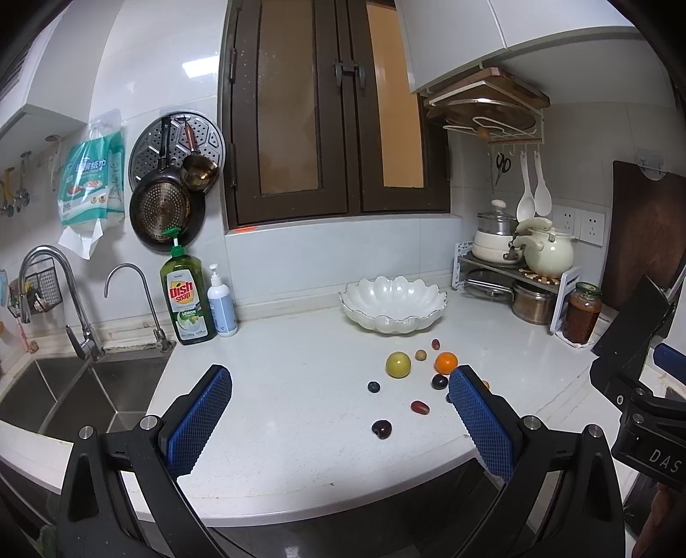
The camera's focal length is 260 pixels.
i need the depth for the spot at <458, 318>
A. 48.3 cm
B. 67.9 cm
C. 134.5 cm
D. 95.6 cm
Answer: B.
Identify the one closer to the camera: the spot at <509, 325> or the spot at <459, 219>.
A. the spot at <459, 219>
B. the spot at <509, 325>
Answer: B.
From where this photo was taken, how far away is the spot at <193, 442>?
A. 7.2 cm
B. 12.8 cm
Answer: A.
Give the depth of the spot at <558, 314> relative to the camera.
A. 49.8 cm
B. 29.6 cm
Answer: A.
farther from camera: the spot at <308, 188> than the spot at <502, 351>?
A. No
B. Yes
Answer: B.
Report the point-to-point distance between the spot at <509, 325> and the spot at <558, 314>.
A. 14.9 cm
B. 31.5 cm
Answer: A.
